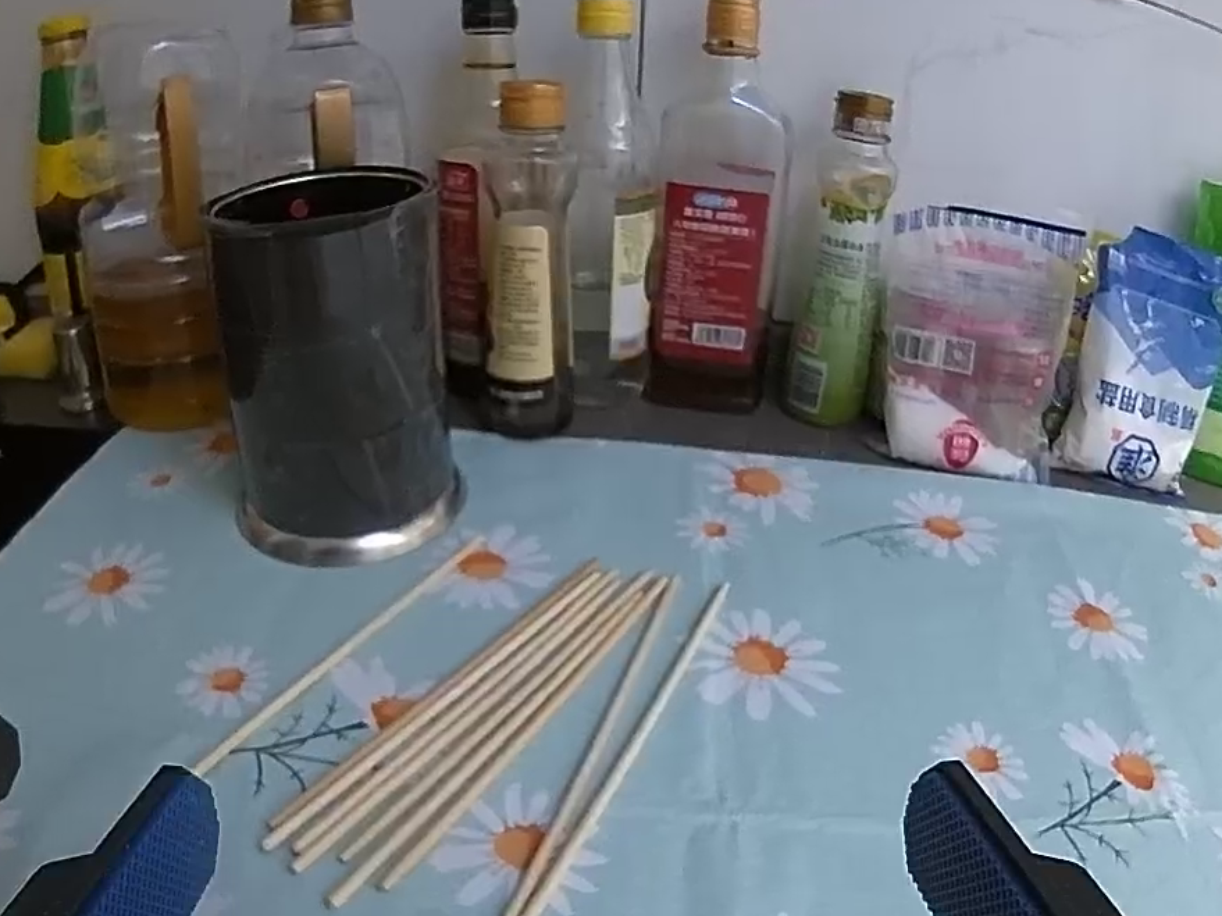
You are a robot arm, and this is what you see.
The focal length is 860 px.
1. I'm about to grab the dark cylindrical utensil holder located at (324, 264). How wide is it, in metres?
Around 0.095 metres across.
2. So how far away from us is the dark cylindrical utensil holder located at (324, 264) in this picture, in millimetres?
Estimated at 317 millimetres.
